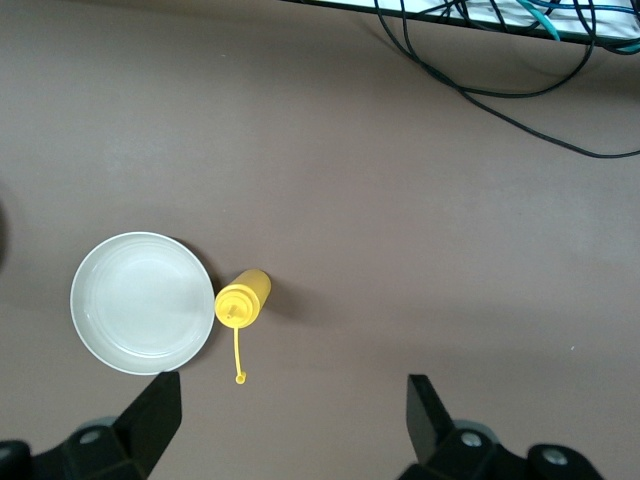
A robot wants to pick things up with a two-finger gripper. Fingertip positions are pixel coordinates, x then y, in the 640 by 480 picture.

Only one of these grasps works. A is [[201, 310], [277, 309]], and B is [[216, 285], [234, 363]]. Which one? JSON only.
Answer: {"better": "A", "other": "slips"}

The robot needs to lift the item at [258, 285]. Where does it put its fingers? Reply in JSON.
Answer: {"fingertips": [[206, 305], [269, 314]]}

